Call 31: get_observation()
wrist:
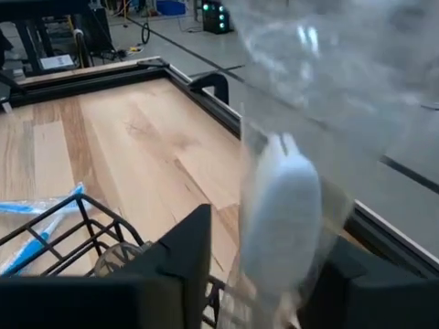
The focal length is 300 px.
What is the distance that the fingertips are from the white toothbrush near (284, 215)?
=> That's about 2.0 in.
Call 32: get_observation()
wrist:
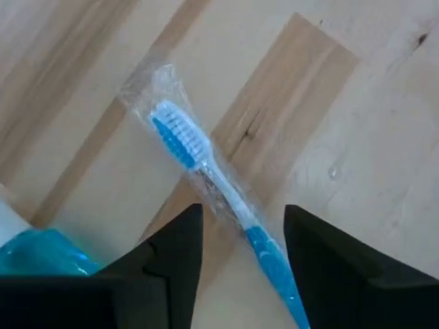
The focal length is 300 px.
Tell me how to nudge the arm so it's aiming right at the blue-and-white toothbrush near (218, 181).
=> The move is 0.4 in left and 0.1 in up.
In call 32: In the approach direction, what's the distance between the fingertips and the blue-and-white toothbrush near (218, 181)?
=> Close to 0.9 in.
